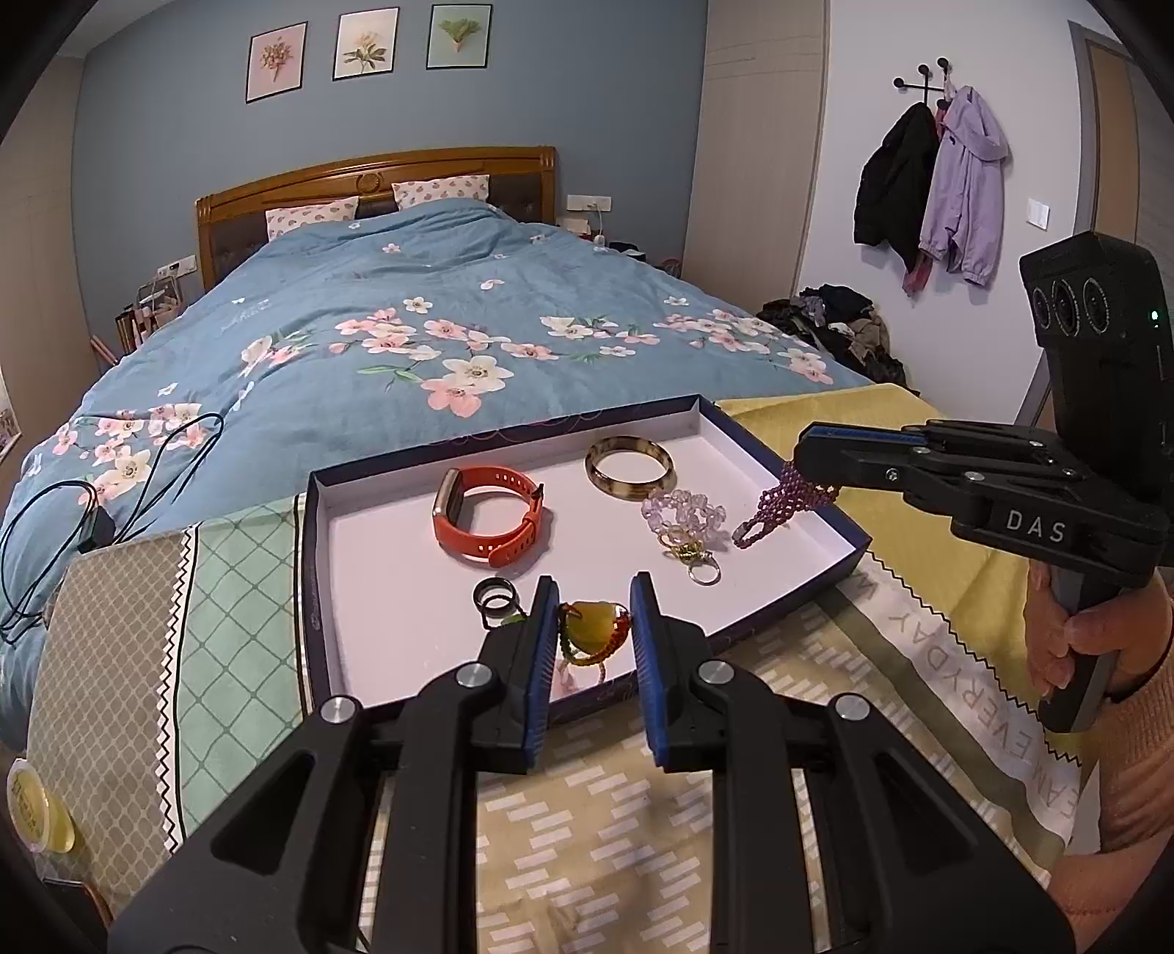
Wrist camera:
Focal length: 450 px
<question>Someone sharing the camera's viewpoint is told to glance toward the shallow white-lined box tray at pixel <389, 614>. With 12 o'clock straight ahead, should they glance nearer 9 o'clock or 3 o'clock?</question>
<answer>9 o'clock</answer>
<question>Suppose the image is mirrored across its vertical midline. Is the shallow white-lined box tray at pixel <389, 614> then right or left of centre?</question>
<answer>Right</answer>
